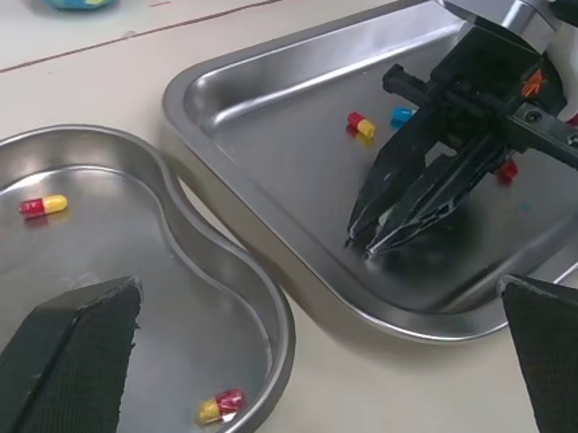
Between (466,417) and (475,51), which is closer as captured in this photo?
(466,417)

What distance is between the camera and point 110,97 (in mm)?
303

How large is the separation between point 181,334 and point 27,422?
0.471 feet

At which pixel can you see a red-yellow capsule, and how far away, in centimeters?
(360,126), 30.3 centimeters

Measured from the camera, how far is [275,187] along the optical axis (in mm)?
265

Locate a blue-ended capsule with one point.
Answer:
(401,114)

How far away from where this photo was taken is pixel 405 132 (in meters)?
0.242

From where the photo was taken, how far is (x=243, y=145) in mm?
286

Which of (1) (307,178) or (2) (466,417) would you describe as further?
(1) (307,178)

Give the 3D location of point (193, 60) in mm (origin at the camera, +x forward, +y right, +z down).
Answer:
(341, -61, -98)

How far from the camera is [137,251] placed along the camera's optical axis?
8.99 inches

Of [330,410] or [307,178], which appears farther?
[307,178]

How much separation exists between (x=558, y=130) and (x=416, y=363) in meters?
0.109

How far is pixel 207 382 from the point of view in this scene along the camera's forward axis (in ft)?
0.606

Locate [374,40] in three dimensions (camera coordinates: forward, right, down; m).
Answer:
(0.362, 0.057, -0.117)

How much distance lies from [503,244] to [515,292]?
0.542ft

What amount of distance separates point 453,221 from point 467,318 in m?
0.074

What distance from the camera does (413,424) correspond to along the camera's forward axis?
17.9 centimetres

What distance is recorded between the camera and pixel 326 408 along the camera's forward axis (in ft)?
0.591
